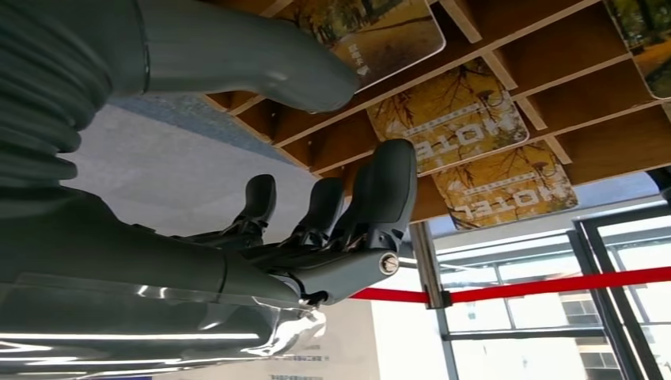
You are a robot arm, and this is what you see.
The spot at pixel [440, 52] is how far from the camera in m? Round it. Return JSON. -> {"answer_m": 0.13}
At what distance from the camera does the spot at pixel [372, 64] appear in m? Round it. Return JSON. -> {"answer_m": 0.13}
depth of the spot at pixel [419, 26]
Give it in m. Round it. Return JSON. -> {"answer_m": 0.12}
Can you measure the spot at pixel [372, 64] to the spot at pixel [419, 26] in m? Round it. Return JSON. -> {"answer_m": 0.02}
